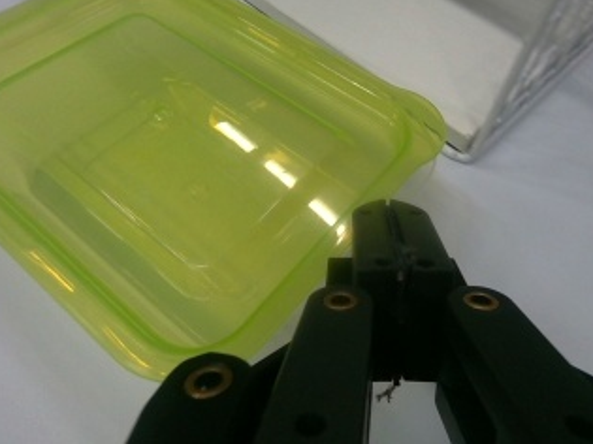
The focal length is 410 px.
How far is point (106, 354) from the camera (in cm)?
13.2
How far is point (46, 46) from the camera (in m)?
0.205
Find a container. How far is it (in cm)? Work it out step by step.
Position in the image: (162, 162)
Endpoints: (30, 274), (265, 16)
Apparent size = √((265 - 30)² + (274 - 16)²) = 349 px
True size ≈ 14.6 cm
Distance = focal length · true size / apparent size = 410 · 14.6 / 349 = 17.2 cm
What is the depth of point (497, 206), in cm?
17.7
